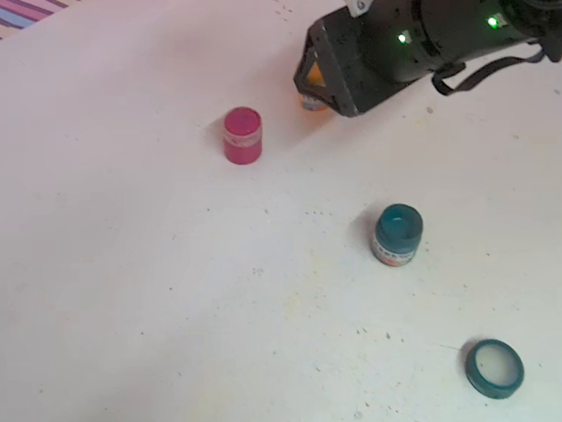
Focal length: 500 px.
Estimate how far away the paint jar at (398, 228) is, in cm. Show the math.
Real size ≈ 4.3 cm
Opposite edges: (385, 263), (408, 205)
Size in pixels = √((408 - 385)² + (263 - 205)²) = 62 px
Distance from the camera = focal length × real size / size in pixels = 500 × 4.3 / 62 = 34.7 cm
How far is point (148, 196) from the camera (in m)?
0.414
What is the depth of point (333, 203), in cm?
40.6
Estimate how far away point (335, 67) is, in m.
0.334
